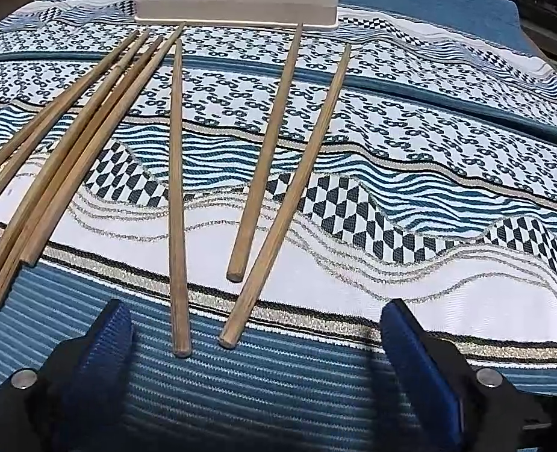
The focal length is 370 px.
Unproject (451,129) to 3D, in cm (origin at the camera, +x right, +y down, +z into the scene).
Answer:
(11.5, -6.2, 21.9)

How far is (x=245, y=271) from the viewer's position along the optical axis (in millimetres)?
151

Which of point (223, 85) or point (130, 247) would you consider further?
point (223, 85)

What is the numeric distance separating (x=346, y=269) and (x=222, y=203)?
0.064 metres

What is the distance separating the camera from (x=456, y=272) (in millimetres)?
156

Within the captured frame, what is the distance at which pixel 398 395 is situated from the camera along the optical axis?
12.4 centimetres

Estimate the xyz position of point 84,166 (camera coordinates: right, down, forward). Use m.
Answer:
(-0.103, -0.031, 0.176)

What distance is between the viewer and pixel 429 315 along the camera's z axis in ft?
0.471

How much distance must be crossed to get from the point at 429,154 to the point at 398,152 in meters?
0.019

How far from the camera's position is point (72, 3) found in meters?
0.342

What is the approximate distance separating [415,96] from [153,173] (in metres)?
0.183

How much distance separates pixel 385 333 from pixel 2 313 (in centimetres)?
15.7

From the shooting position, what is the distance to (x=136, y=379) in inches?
4.76

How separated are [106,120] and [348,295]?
0.166 metres

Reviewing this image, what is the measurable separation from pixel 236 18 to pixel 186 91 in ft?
0.388

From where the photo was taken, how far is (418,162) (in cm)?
19.7

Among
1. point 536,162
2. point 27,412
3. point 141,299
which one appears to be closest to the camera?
point 27,412

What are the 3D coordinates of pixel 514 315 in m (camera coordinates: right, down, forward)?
(0.109, 0.042, 0.143)

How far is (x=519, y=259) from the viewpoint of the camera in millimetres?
161

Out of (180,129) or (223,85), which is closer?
(180,129)

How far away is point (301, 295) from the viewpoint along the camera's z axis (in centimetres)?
14.7

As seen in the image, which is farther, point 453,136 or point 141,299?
point 453,136

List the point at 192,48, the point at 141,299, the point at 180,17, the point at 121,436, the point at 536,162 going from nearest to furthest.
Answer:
the point at 121,436, the point at 141,299, the point at 536,162, the point at 192,48, the point at 180,17
